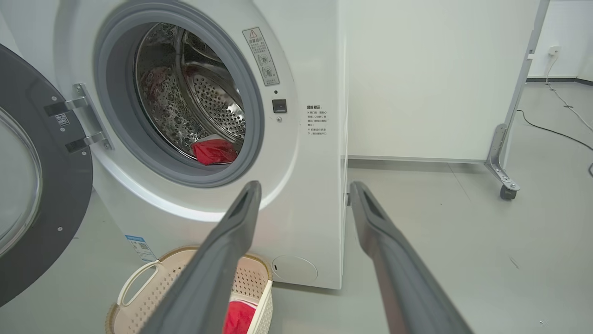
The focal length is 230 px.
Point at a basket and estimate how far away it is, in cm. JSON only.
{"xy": [128, 316], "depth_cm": 39.9}
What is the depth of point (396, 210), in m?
0.742
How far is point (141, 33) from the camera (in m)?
0.360
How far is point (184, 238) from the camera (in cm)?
51.1
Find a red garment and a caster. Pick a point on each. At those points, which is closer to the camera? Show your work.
Red garment: pixel (215, 151), depth ~ 49.8 cm
Caster: pixel (507, 194), depth ~ 72.9 cm
Compare the depths: 49.8 < 72.9
Closer: red garment
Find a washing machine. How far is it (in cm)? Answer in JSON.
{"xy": [139, 77], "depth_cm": 45.2}
